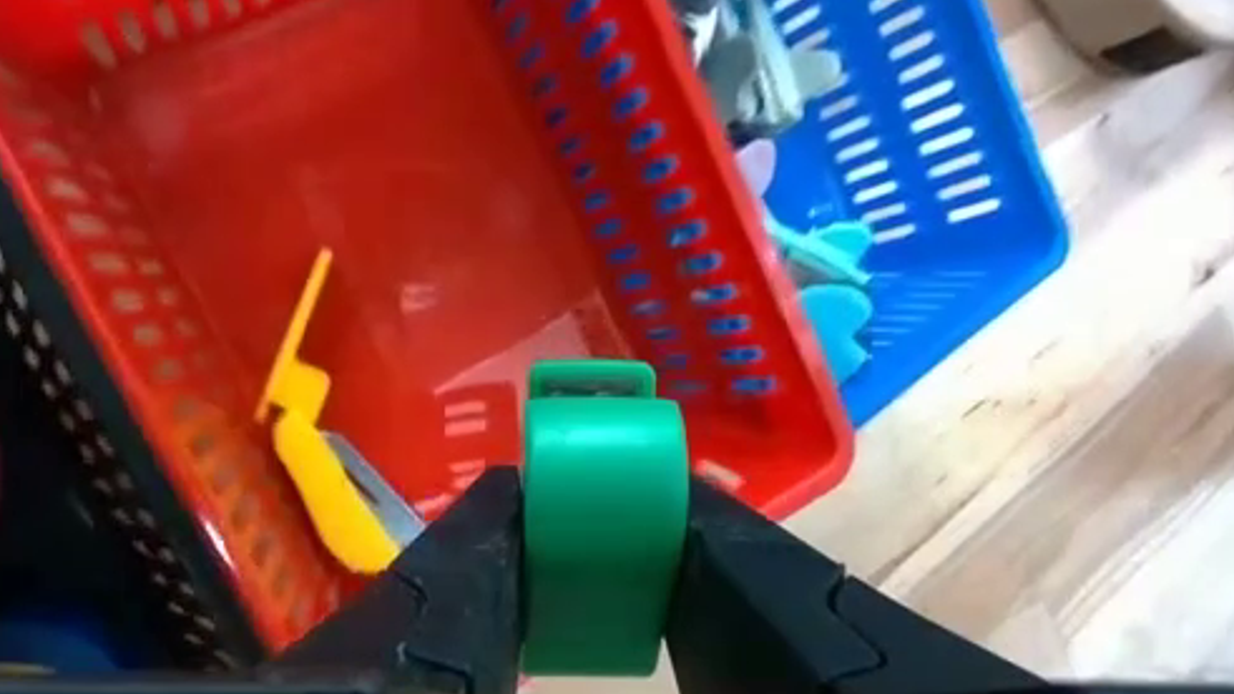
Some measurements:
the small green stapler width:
1.8 cm
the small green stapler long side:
3.9 cm
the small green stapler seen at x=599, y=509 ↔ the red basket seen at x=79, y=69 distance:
14.2 cm
